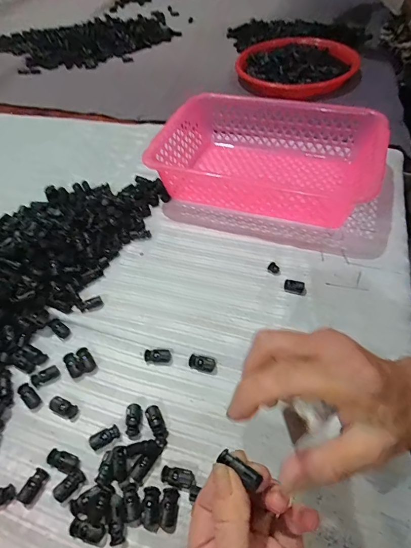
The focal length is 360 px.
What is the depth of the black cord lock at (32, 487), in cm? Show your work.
Opposite edges: (45, 470), (21, 503)
Physical span: about 3.4 cm
Apparent span = sqrt((45 - 21)^2 + (503 - 470)^2) = 41 px
Depth = focal length * physical span / apparent span = 360 * 3.4 / 41 = 29.9 cm
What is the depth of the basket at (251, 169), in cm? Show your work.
Opposite edges: (142, 153), (382, 186)
Physical span: about 34.1 cm
Apparent span = sqrt((382 - 142)^2 + (186 - 153)^2) = 242 px
Depth = focal length * physical span / apparent span = 360 * 34.1 / 242 = 50.7 cm
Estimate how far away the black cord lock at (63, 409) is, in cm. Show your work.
Opposite edges: (49, 401), (76, 415)
Physical span: about 3.0 cm
Apparent span = sqrt((76 - 49)^2 + (415 - 401)^2) = 30 px
Depth = focal length * physical span / apparent span = 360 * 3.0 / 30 = 36.0 cm
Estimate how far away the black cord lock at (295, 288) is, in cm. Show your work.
Opposite edges: (283, 285), (305, 289)
Physical span: about 2.5 cm
Apparent span = sqrt((305 - 283)^2 + (289 - 285)^2) = 22 px
Depth = focal length * physical span / apparent span = 360 * 2.5 / 22 = 40.9 cm
